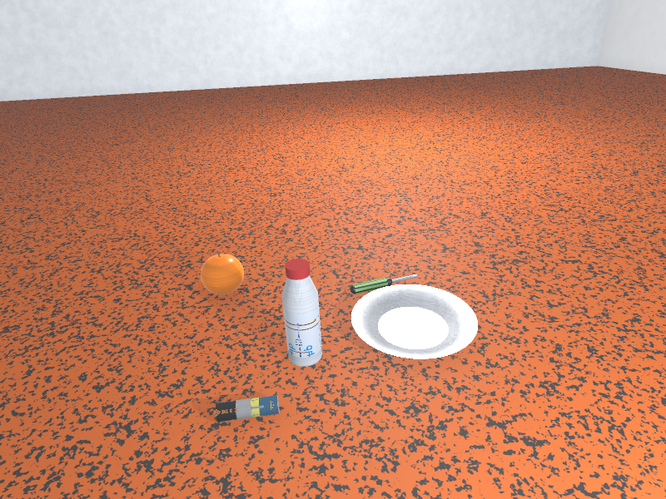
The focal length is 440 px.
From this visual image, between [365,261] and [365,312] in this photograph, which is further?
[365,261]

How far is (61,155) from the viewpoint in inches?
64.80

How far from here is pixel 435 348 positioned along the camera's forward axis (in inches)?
23.47

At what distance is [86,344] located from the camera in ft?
2.12

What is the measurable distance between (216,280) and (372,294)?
0.822 ft

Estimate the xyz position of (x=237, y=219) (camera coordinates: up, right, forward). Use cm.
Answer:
(7.1, -22.3, 103.9)

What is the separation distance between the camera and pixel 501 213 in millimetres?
1006

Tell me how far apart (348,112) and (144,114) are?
1.11 m

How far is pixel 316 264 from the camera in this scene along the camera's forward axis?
828 mm

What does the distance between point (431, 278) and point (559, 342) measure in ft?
0.74

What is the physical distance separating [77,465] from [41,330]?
0.975ft

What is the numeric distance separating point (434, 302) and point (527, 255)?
259mm

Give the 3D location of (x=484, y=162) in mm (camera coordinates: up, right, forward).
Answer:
(265, 461, 1355)

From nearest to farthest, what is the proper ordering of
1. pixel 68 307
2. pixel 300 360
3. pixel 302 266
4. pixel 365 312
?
pixel 302 266
pixel 300 360
pixel 365 312
pixel 68 307

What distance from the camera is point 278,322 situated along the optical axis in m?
0.67

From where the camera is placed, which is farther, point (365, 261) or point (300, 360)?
point (365, 261)

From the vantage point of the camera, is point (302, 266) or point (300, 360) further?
point (300, 360)

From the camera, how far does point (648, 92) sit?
233.3cm

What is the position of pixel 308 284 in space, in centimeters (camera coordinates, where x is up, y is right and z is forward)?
(-4.3, -3.0, 54.2)

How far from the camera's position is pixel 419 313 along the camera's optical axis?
0.67m

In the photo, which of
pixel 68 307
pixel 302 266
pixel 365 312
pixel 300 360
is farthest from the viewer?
pixel 68 307

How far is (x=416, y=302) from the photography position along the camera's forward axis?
693mm

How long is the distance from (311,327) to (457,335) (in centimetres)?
20.6
